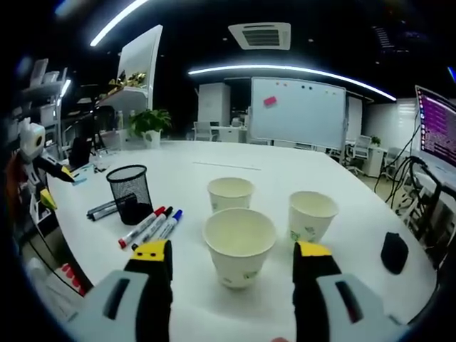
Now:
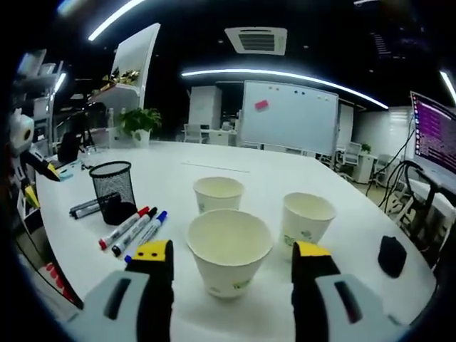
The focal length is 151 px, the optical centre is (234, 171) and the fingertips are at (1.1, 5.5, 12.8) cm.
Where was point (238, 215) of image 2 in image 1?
[248, 213]
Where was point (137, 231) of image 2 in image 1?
[154, 230]
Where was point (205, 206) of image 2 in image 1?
[218, 206]
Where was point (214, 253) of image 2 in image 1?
[226, 246]
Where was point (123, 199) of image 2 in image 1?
[139, 200]
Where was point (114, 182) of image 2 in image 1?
[130, 184]
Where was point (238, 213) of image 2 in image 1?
[248, 211]
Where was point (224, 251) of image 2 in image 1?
[236, 244]
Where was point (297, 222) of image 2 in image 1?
[302, 219]
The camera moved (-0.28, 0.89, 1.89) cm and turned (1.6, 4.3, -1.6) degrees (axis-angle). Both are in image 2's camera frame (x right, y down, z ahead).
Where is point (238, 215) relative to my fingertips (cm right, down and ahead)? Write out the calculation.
Same point in image 1: (248, 213)
Lens distortion: small
Corrected for the turn = (248, 213) rotated by (-1.6, -4.3, 1.6) degrees = (235, 218)
Shift in x = 235 − 238 = -3 px, too small to triangulate
Depth ≈ 15.0 cm
Right of the camera = (x − centre x) × depth / focal length = (238 − 234) × 15.0 / 151 = 0.4 cm
Down from the camera = (y − centre y) × depth / focal length = (215 − 171) × 15.0 / 151 = 4.4 cm
Offset = (right, down, depth) − fingertips = (0.4, 4.4, 15.0) − (1.1, 5.5, 12.8) = (-0.7, -1.1, 2.2) cm
Is that point where the fingertips would close? no
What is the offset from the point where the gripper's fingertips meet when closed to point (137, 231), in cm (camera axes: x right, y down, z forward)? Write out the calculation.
Same point in image 1: (154, 230)
Lens distortion: too large to triangulate
Depth ≈ 19.1 cm
Right of the camera ≈ -15.8 cm
Down from the camera ≈ 9.8 cm
Offset = (right, down, depth) − fingertips = (-15.8, 9.8, 19.1) − (1.1, 5.5, 12.8) = (-16.9, 4.3, 6.3) cm
Is that point where the fingertips would close? no
